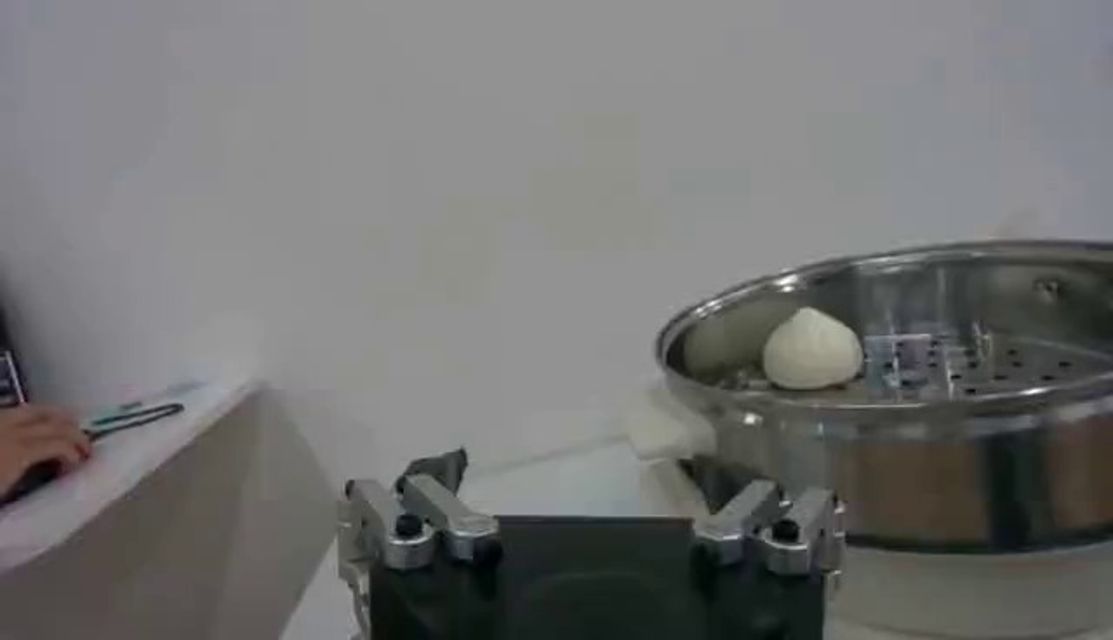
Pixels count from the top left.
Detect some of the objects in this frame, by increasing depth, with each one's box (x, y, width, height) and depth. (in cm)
stainless steel steamer pot: [656, 242, 457, 311]; 22.8 cm
white steamer base: [624, 386, 489, 252]; 24.6 cm
white steamed bun: [763, 308, 100, 82]; 43.3 cm

